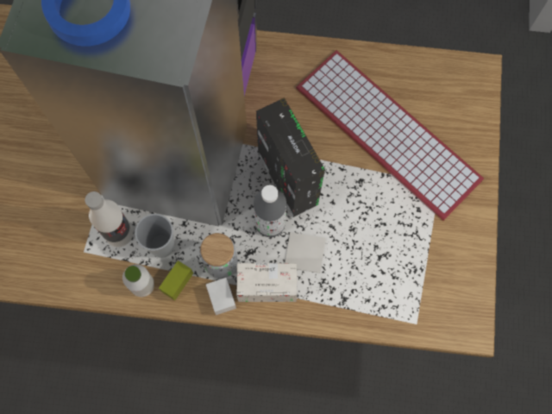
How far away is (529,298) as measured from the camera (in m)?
2.34

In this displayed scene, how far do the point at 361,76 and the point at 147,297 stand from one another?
26.25 inches

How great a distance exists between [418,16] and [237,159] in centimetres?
132.5

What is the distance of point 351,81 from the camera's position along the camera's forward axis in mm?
1651

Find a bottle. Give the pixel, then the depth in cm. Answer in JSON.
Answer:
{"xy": [109, 220], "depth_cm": 140.8}

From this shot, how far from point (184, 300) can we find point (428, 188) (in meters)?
0.56

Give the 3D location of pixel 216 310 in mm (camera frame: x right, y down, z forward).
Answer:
(-118, 205, 1476)

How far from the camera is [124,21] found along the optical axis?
0.97 m

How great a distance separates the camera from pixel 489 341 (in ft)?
4.92

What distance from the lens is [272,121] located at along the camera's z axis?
4.587ft

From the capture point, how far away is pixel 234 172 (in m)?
1.58

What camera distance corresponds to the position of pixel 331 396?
2.25 metres

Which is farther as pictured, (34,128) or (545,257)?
(545,257)

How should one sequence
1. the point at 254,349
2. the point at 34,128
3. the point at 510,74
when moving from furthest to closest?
1. the point at 510,74
2. the point at 254,349
3. the point at 34,128

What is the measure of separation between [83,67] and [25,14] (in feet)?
0.36

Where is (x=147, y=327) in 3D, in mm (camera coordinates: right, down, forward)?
(-396, 372, 2312)

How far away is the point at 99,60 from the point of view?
95.7 cm

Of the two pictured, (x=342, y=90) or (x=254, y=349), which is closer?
(x=342, y=90)
